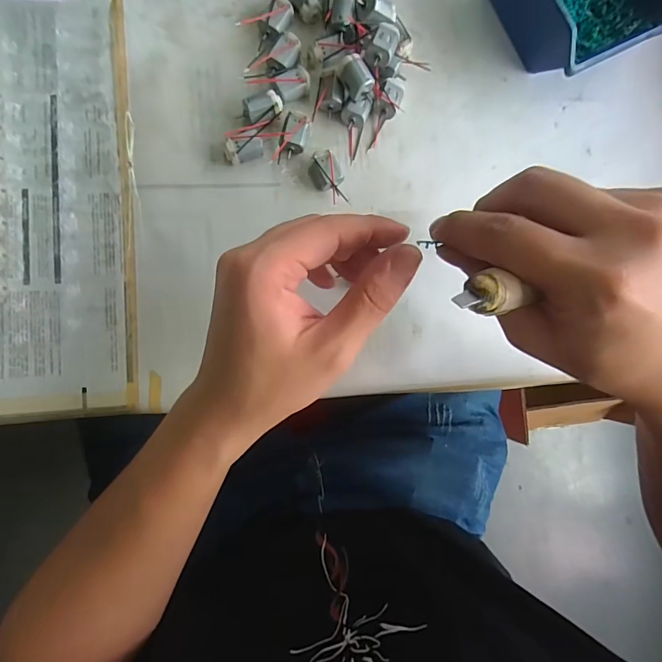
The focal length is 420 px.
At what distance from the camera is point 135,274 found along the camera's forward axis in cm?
29.7

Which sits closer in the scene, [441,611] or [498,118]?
[441,611]

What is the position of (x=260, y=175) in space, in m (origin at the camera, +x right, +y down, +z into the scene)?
(-0.054, -0.118, 0.316)

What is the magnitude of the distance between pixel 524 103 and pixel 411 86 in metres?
0.097

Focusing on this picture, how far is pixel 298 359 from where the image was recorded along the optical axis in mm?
190

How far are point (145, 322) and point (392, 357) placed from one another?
0.182 m

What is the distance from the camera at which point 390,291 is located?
0.197m

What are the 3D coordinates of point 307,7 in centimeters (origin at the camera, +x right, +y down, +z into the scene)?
(-1.8, -24.4, 31.3)

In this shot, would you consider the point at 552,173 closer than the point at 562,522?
Yes

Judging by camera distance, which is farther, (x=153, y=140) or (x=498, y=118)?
(x=498, y=118)

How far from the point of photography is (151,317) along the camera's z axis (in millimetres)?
297

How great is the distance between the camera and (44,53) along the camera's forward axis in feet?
0.972

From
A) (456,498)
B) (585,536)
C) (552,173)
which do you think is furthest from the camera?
(585,536)

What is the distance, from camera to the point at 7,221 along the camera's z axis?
281 millimetres

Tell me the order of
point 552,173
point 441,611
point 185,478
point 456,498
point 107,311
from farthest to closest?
point 456,498 → point 107,311 → point 441,611 → point 185,478 → point 552,173

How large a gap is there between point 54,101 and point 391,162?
25.2cm

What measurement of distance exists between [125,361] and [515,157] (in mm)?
339

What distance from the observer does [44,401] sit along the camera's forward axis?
28.2cm

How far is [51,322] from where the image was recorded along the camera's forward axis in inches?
11.28

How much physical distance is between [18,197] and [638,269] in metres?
0.364

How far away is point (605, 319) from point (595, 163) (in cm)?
26.3

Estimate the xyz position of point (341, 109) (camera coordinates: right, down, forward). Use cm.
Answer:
(0.8, -16.8, 31.6)

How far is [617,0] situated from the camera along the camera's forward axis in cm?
33.6
